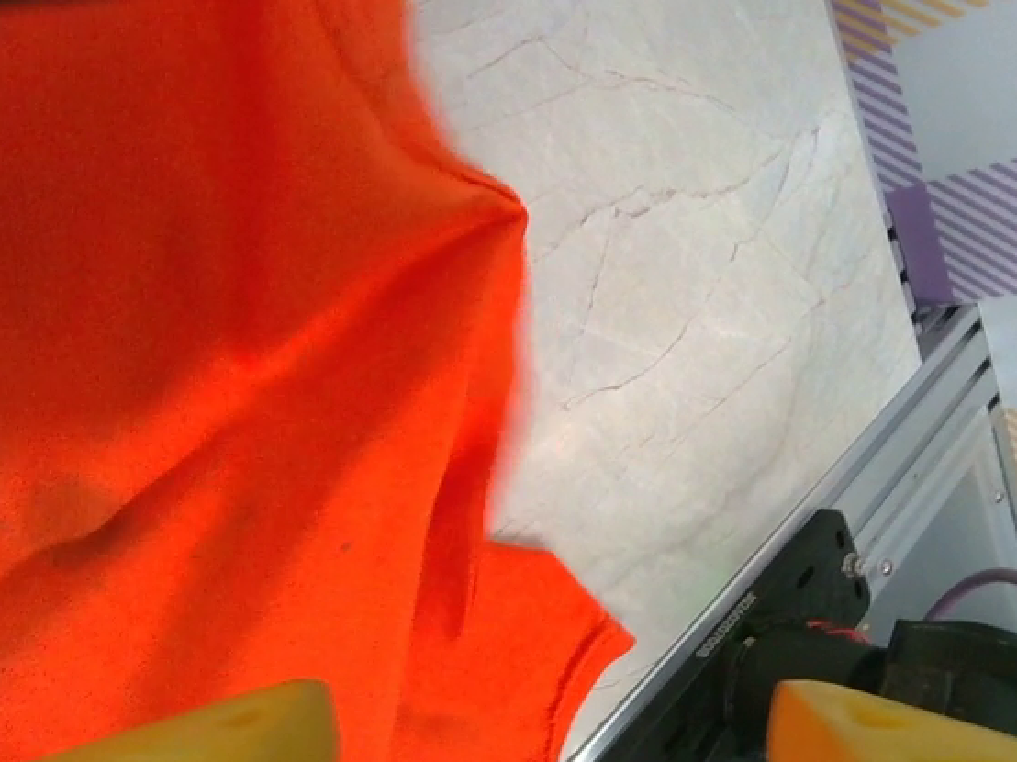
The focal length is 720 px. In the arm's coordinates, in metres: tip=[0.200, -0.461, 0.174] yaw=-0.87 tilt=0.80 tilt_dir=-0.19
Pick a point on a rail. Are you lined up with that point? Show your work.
Rail: at (902, 443)
Spot straight below the gripper: (232, 572)
Error right in the picture ≈ 0.391 m
Error up in the picture ≈ 0.038 m
Picture right, in the arm's axes = (cos(yaw), sin(yaw)) = (cos(-0.87), sin(-0.87)) = (0.645, -0.764)
Picture up, in the arm's axes = (-sin(yaw), cos(yaw)) = (0.764, 0.645)
Move = error right × picture right + error up × picture up = 0.391 × (0.645, -0.764) + 0.038 × (0.764, 0.645) = (0.281, -0.274) m
Target = tip + move = (0.200, -0.461) + (0.281, -0.274) = (0.481, -0.735) m
Distance to move = √(0.281² + (-0.274)²) = 0.392 m
Lined up (within 0.02 m)? 0.392 ≥ 0.02, so no
